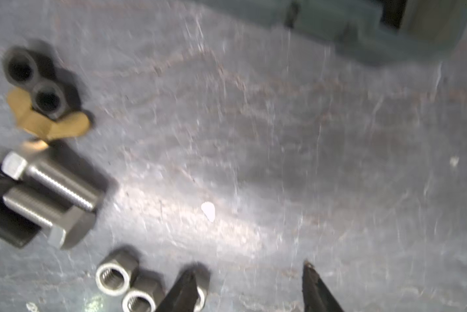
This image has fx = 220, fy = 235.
**how far forward must the claw go to be level with the loose wing nut near (50, 123)
Answer in a sentence.**
Moving straight along its axis, the tool tip reaches the level of the loose wing nut near (50, 123) after 0.07 meters.

**Estimate the vertical offset, in the end effector's frame, from the end-effector axis to the loose wing nut near (50, 123). Answer in a sentence.**
The up/down move of the end effector in its own frame that lines it up with the loose wing nut near (50, 123) is 0.05 meters up.

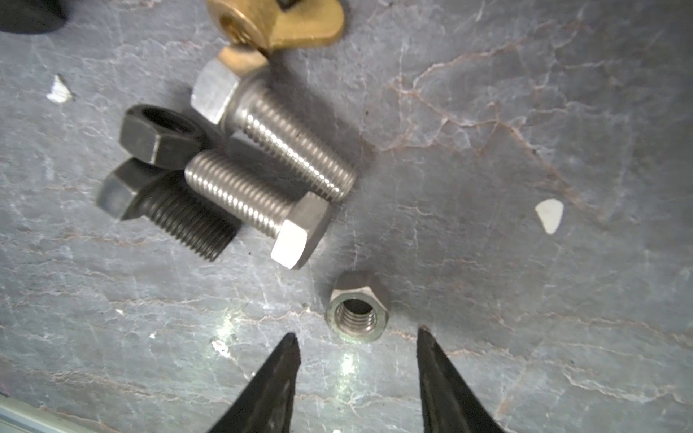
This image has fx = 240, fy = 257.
**Estimate the vertical offset, in the end effector's frame, from the end-effector axis to the screws near (243, 195). Answer in a sentence.**
The up/down move of the end effector in its own frame that lines it up with the screws near (243, 195) is 0.06 meters up.

